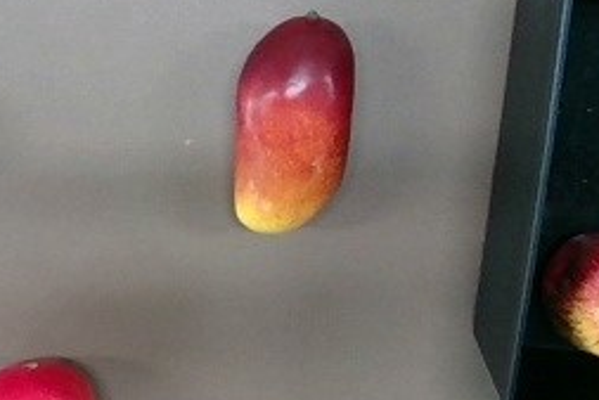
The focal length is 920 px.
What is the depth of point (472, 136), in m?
0.535
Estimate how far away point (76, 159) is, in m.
0.540
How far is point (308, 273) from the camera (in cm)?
55.2
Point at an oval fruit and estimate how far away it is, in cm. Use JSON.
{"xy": [297, 72], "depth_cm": 47.5}
